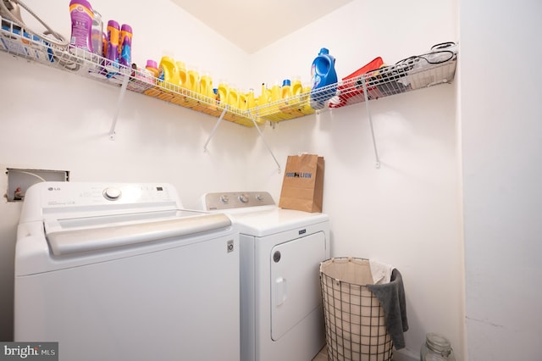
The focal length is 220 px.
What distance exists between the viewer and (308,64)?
6.71ft

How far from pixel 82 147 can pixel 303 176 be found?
153 cm

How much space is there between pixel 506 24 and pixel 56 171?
90.1 inches

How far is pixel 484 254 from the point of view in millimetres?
889

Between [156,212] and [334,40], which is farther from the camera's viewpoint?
[334,40]

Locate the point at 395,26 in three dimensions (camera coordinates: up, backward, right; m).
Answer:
(1.11, -1.57, 0.90)

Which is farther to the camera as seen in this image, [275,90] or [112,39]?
[275,90]

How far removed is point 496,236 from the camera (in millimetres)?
871

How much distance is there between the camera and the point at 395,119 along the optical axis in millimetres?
1553

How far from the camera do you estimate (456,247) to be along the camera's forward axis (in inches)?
52.1

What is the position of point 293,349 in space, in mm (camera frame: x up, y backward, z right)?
(-1039, -1334, 138)

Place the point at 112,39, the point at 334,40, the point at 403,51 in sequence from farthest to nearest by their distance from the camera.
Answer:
the point at 334,40 → the point at 403,51 → the point at 112,39

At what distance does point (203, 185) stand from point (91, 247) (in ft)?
4.46

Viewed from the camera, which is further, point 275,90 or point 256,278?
point 275,90

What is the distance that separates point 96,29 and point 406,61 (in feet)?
5.57

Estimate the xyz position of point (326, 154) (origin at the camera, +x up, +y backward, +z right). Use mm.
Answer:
(226, -1895, 484)

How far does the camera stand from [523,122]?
844mm

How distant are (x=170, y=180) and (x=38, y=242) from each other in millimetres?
1171

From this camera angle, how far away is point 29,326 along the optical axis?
54 centimetres

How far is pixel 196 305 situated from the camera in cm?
88

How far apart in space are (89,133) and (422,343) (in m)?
2.52

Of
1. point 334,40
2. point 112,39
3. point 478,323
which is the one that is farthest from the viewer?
point 334,40

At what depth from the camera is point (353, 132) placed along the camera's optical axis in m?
1.75
